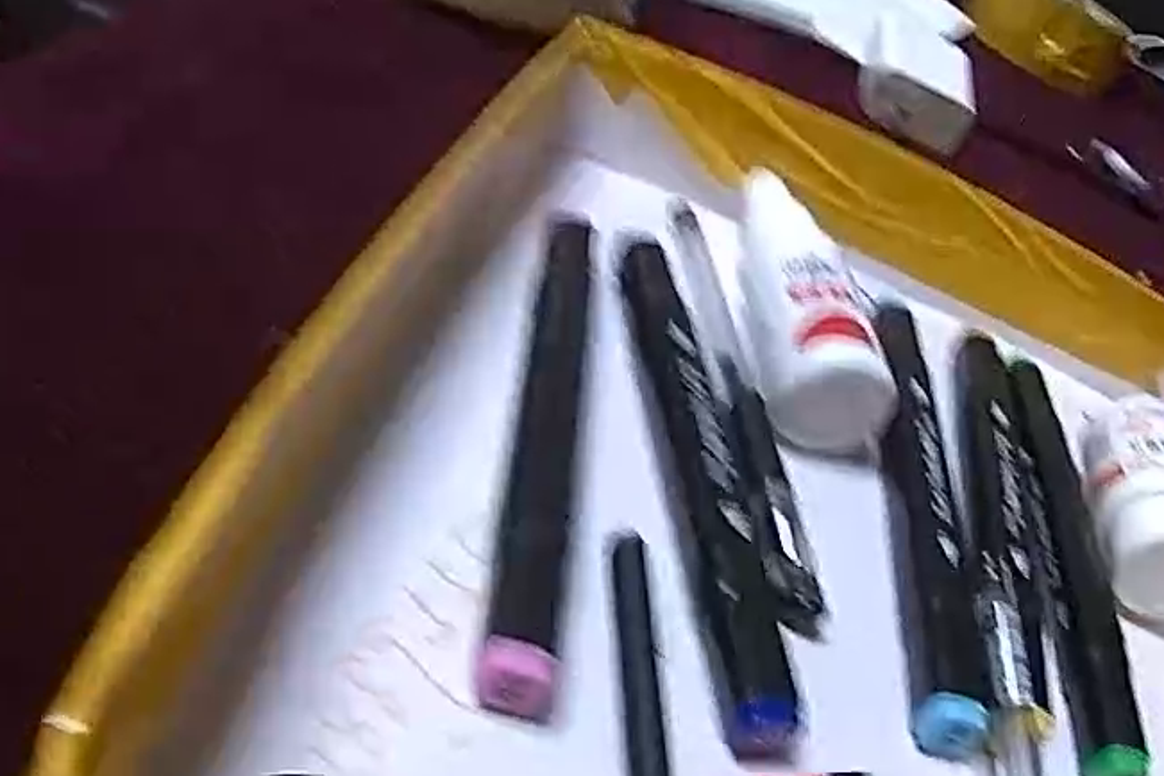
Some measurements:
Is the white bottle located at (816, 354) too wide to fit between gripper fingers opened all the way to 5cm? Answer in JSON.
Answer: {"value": false}
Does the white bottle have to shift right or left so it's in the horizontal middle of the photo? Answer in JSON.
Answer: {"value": "left"}
